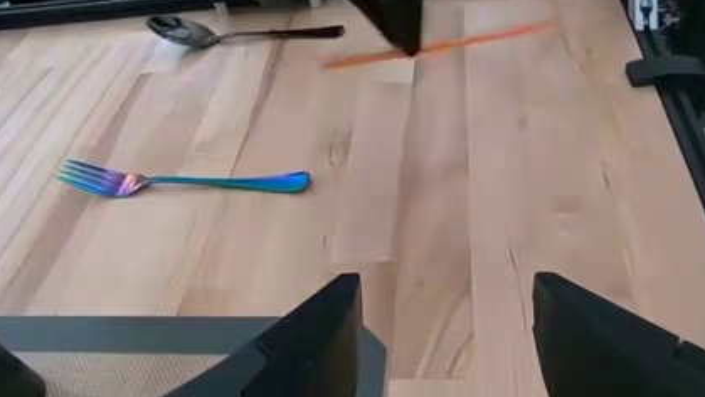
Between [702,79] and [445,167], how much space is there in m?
0.216

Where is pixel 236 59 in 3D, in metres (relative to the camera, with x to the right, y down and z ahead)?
(-0.112, -0.135, 0.546)

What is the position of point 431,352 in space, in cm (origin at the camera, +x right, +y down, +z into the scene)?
(4.4, 8.6, 29.9)

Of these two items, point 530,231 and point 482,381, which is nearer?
point 482,381

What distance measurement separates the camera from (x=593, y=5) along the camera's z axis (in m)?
0.499

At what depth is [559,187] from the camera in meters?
0.359

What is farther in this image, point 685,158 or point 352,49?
point 352,49

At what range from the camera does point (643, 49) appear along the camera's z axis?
44.1 centimetres

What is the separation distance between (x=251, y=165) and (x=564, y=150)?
9.35 inches

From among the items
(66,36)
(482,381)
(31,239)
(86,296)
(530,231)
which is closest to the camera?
(482,381)

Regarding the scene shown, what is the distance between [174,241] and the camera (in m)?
0.396

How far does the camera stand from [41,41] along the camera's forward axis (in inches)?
25.49

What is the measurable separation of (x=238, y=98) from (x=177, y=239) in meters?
0.159

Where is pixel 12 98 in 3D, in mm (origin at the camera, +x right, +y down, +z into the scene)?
(-338, -100, 574)

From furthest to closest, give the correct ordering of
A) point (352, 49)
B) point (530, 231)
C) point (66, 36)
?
1. point (66, 36)
2. point (352, 49)
3. point (530, 231)

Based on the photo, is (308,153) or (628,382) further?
(308,153)

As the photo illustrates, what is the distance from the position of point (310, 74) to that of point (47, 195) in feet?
0.781

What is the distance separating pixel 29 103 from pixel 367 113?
13.63 inches

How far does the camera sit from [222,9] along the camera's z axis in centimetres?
60.6

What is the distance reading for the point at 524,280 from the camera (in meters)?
0.317

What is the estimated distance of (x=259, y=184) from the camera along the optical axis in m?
0.416

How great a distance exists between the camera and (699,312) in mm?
281

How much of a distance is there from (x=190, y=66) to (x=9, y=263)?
243 millimetres
